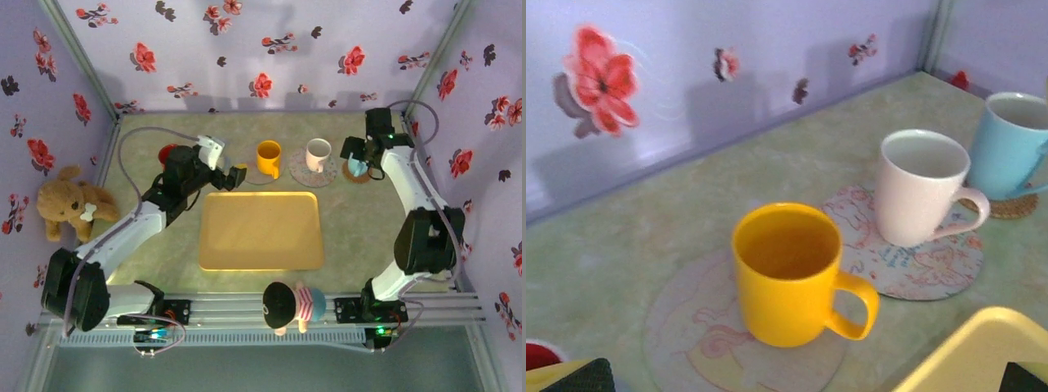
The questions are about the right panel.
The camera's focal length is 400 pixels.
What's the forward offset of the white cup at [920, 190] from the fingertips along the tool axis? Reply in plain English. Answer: The remaining forward travel before the fingers are even with the white cup at [920, 190] is 25.8 centimeters.
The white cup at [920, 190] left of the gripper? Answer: No.
